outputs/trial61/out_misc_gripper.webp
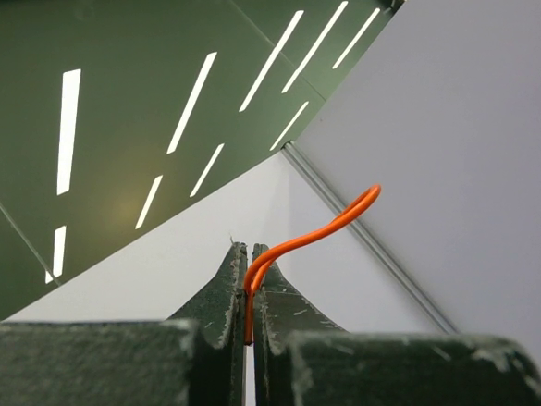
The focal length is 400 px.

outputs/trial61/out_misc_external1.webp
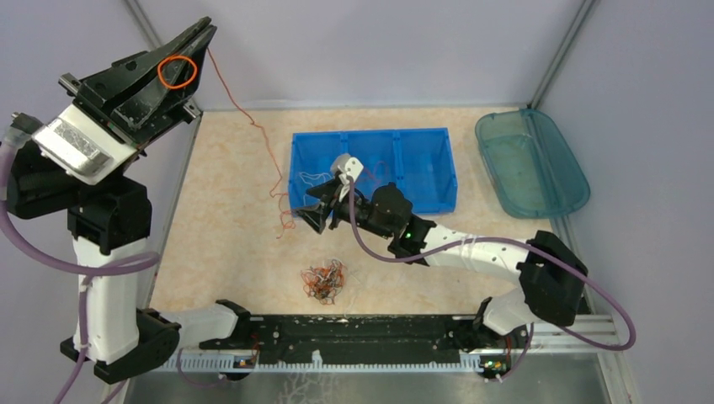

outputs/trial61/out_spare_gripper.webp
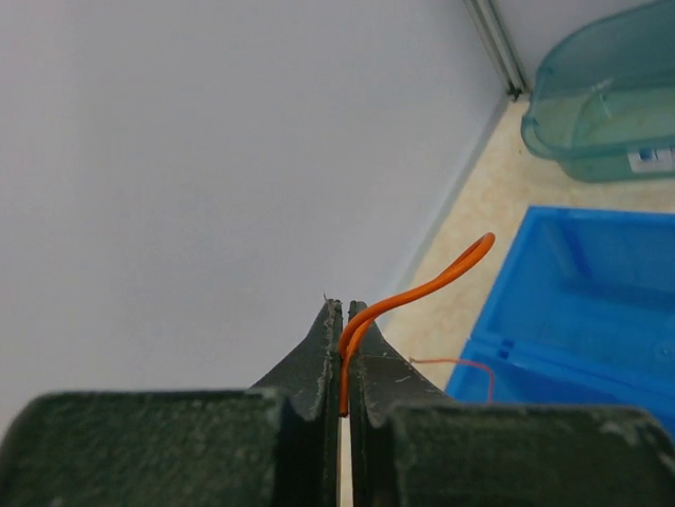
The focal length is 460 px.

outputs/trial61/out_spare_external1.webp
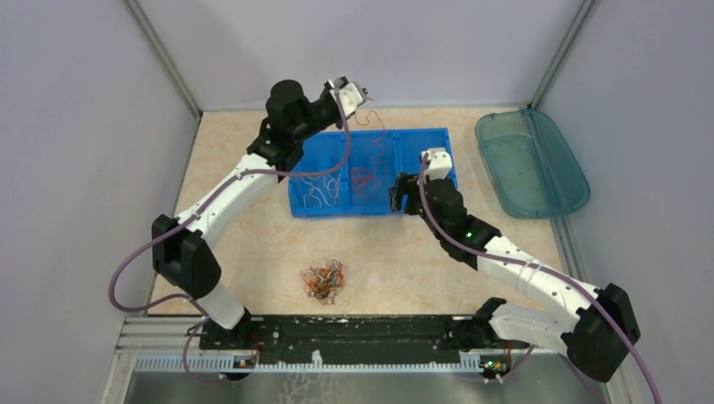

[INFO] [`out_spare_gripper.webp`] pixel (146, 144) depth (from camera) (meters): 0.43
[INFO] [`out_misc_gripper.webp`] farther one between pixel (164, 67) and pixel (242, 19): pixel (242, 19)
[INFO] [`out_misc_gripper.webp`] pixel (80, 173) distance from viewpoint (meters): 1.01
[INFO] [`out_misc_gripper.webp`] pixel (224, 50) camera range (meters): 1.53
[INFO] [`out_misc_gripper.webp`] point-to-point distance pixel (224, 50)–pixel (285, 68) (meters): 0.28
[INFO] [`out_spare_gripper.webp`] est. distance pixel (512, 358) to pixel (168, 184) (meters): 0.35
